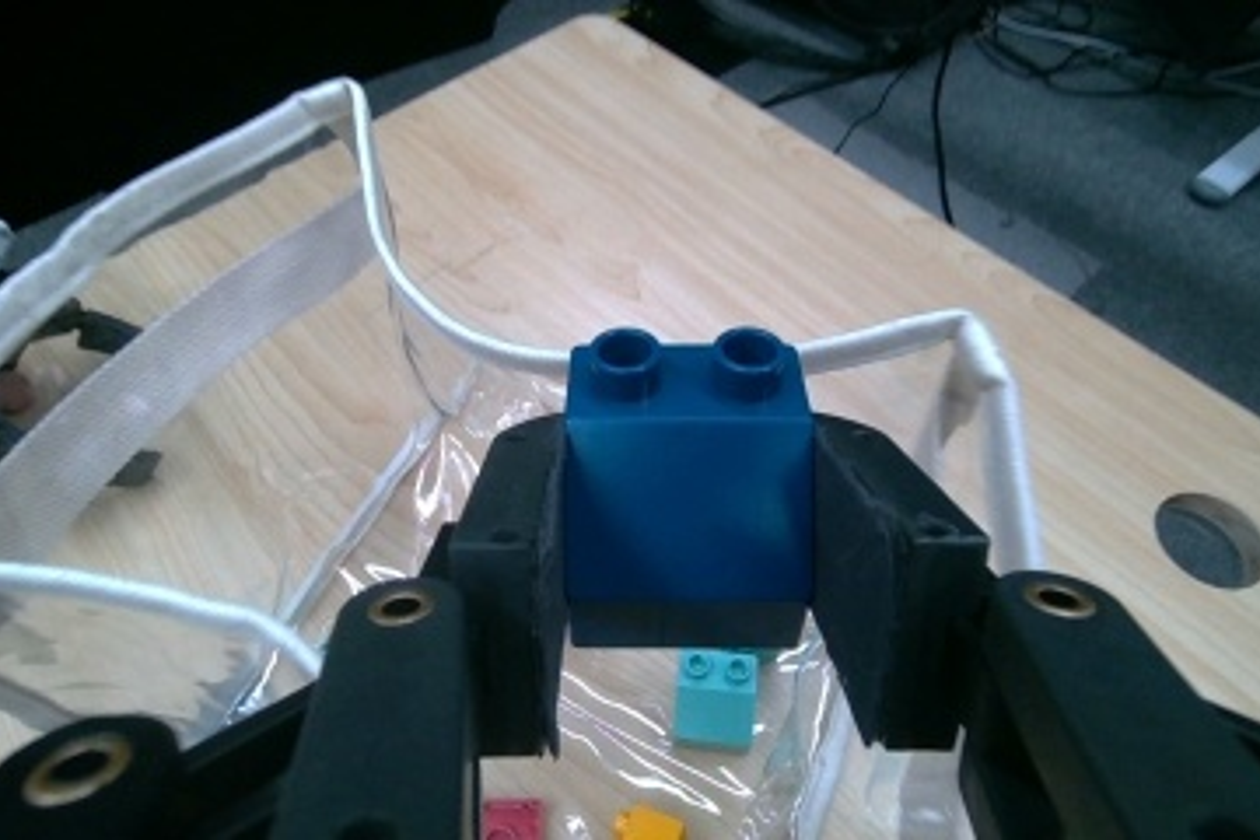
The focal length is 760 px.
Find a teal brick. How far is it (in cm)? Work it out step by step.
Pixel: (715, 694)
Endpoints: (677, 701), (757, 701)
Span in the image = 757 - 677 = 80 px
Physical span ≈ 3.2 cm
Distance from the camera = focal length × physical span / span in the image = 760 × 3.2 / 80 = 30.4 cm
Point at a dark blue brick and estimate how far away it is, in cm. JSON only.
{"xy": [687, 474], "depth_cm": 9.8}
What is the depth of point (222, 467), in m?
0.391
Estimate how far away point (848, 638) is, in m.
0.086
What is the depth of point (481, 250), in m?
0.468
